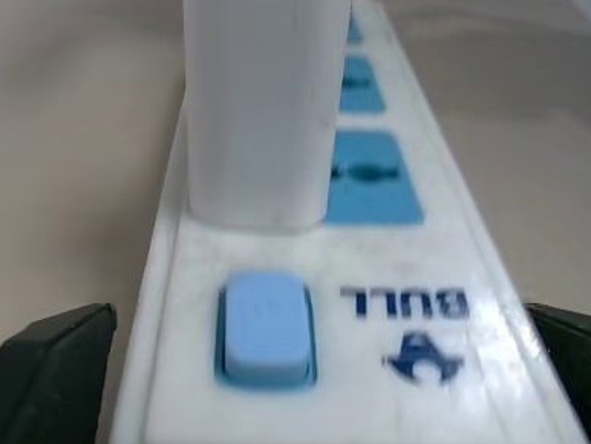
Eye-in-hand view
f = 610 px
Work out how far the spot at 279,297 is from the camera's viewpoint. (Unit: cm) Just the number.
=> 8.2
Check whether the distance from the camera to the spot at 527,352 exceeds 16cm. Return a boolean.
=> false
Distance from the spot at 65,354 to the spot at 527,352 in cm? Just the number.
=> 6.2
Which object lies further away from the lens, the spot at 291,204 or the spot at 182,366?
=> spot at 291,204
